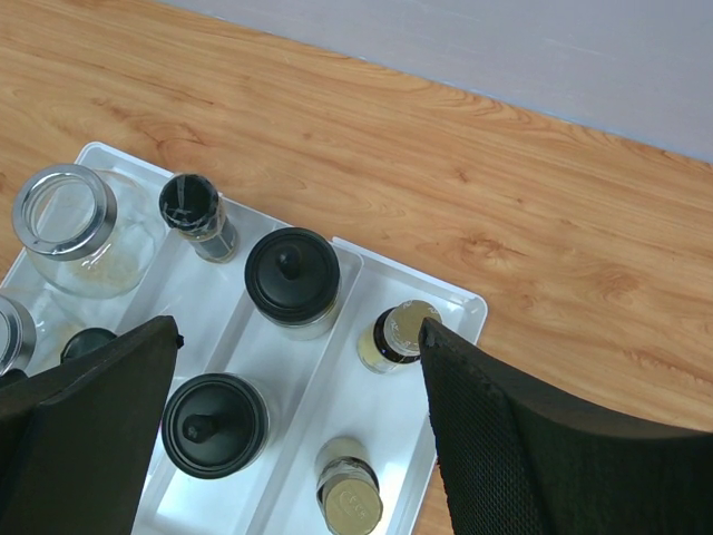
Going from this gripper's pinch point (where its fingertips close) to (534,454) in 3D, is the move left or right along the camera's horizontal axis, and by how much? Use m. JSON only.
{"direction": "right", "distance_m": 0.045}

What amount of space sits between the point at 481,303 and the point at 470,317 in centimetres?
2.4

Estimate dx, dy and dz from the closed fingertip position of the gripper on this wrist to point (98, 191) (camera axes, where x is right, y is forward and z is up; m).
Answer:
(-0.161, 0.171, 0.072)

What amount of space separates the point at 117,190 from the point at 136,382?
10.60 inches

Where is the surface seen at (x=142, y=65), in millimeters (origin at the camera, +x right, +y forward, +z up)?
(-219, 468, 207)

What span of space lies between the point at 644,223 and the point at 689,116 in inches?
3.71

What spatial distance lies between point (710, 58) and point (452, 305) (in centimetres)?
26.0

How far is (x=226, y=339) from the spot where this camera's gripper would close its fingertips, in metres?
0.27

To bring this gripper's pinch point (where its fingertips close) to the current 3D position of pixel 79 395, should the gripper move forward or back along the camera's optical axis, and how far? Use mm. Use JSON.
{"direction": "back", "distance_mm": 62}

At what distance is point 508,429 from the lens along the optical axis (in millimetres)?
80

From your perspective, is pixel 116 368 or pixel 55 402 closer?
pixel 55 402

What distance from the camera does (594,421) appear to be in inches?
2.80

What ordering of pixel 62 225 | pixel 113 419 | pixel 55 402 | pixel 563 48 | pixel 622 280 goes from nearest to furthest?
1. pixel 55 402
2. pixel 113 419
3. pixel 62 225
4. pixel 563 48
5. pixel 622 280

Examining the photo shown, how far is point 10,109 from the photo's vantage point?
17.60 inches

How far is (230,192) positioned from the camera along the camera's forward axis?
1.439 ft

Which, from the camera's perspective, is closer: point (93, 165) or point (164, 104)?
point (93, 165)

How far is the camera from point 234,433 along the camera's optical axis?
279mm

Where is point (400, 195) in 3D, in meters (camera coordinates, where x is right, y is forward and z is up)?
(0.039, 0.447, 0.066)

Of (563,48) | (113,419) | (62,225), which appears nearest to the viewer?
(113,419)

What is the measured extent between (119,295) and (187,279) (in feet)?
0.20

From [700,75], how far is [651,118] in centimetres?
5.9

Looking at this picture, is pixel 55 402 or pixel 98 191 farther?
pixel 98 191

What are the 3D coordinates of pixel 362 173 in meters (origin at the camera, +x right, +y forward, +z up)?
(0.005, 0.451, 0.088)

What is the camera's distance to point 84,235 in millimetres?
311

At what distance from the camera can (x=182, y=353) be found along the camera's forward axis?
396 mm

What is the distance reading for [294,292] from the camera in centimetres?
30.3

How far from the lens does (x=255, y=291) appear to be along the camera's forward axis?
1.004 feet
